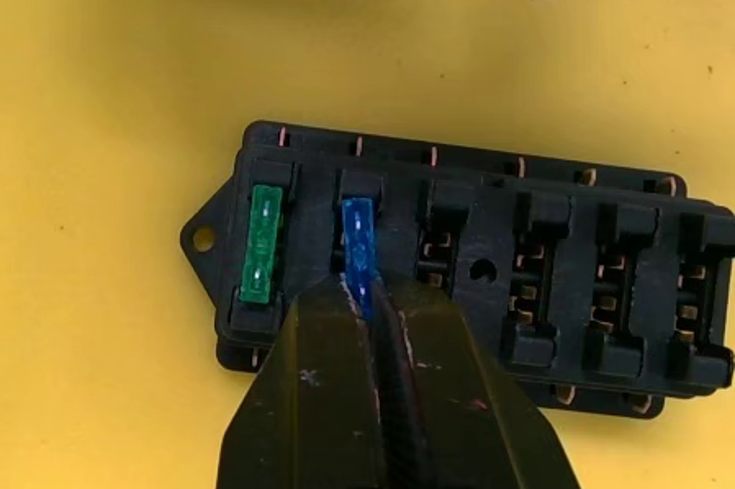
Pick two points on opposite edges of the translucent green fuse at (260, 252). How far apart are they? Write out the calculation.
Actual span ≈ 2.0 cm
Endpoints: (254, 303), (269, 185)
Apparent span = √((269 − 254)² + (303 − 185)²) = 119 px
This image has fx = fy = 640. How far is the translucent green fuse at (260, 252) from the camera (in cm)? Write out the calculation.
Depth = focal length × actual span ÷ apparent span = 640 × 2.0 ÷ 119 = 10.8 cm
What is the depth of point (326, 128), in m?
0.128
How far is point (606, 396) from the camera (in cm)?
12.8
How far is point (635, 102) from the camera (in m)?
0.141
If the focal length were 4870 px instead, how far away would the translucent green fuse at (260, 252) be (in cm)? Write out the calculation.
Depth = focal length × actual span ÷ apparent span = 4870 × 2.0 ÷ 119 = 81.8 cm
